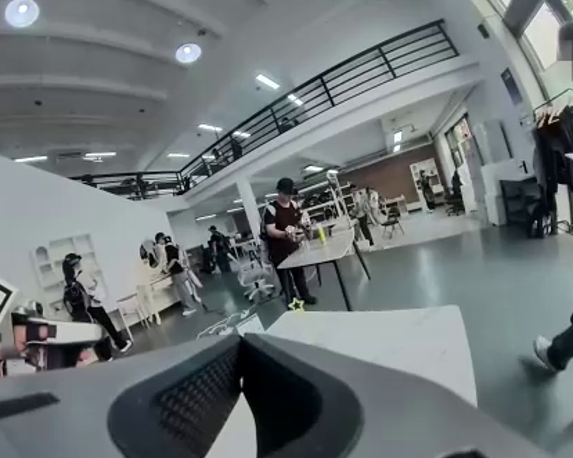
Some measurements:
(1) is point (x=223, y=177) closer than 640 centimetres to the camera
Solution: Yes
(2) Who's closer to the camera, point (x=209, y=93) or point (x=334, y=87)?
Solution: Point (x=334, y=87)
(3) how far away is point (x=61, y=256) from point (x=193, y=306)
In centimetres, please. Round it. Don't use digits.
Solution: Two hundred thirty-eight centimetres
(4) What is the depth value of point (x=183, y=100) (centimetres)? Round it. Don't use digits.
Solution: Five hundred fifty centimetres
